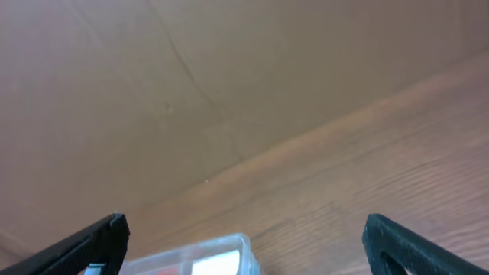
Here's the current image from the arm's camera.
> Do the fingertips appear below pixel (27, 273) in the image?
No.
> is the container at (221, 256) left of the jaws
yes
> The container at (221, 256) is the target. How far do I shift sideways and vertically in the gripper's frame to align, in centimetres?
Move 3.2 centimetres left and 25.3 centimetres down.
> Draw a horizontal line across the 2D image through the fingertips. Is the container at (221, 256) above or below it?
The container at (221, 256) appears below the fingertips in the 2D image.
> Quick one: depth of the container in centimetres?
The depth is 37.8 centimetres.
